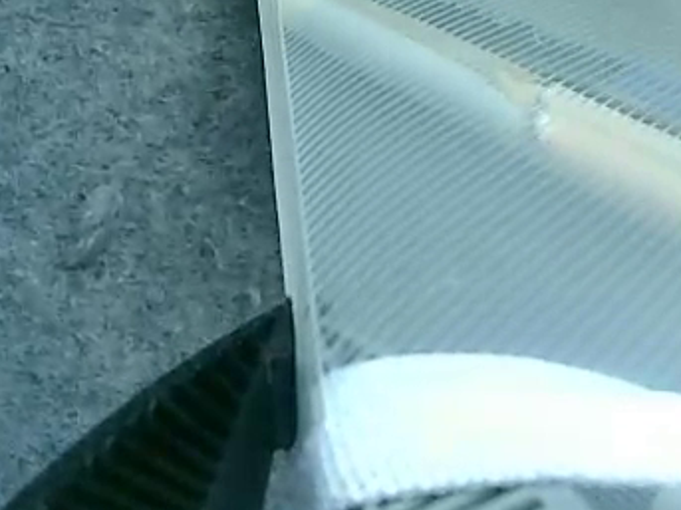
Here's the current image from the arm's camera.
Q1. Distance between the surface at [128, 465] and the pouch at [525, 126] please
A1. 14.8 cm.

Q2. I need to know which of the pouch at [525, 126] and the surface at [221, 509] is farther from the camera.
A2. The pouch at [525, 126].

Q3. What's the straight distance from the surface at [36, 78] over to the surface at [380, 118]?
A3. 10.8 cm.

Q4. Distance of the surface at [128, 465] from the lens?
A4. 10.2 cm.

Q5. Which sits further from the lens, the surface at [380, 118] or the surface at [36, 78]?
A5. The surface at [36, 78].

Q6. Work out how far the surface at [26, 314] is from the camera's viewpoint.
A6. 26.0 cm.

